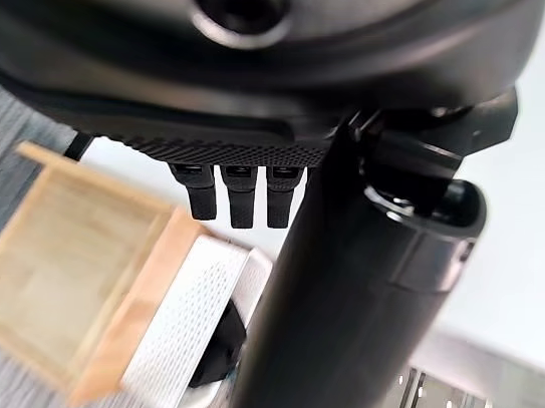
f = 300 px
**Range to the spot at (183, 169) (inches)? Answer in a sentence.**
It's about 4.9 inches away.

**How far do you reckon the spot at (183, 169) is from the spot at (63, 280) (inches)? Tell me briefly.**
Looks like 25.3 inches.

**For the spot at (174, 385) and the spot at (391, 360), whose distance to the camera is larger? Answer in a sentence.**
The spot at (174, 385) is more distant.

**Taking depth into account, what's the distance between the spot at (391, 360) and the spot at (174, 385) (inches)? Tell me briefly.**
roughly 26.1 inches

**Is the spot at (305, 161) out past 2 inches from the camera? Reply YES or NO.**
YES.

